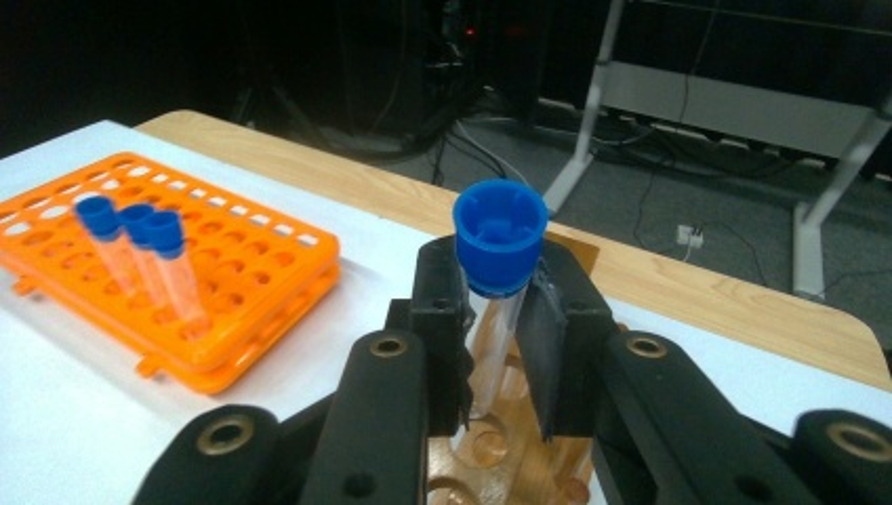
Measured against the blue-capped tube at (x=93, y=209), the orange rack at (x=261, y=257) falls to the right in the image.
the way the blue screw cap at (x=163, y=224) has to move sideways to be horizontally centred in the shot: right.
